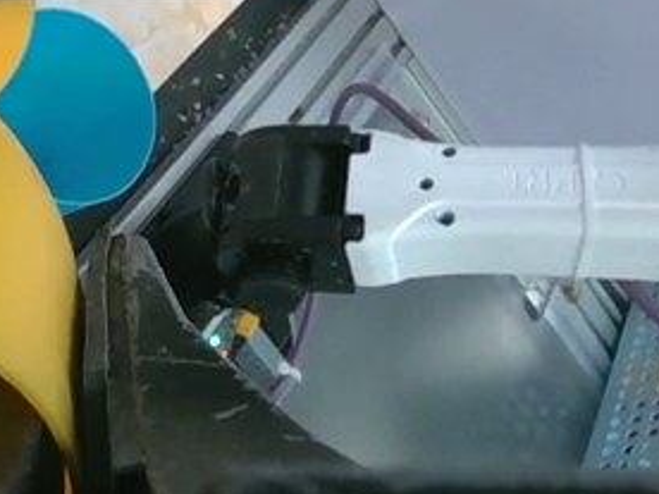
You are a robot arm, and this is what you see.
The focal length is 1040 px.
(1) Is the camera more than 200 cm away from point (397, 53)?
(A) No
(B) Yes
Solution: A
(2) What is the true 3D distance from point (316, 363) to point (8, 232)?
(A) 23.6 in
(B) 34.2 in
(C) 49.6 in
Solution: A
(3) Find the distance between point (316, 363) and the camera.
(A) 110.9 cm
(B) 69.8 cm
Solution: B
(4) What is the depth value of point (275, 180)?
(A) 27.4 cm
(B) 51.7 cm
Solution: B
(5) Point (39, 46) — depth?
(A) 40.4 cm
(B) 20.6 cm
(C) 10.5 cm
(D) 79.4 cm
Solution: A
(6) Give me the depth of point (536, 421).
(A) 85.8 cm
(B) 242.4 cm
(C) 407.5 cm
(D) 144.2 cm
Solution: A
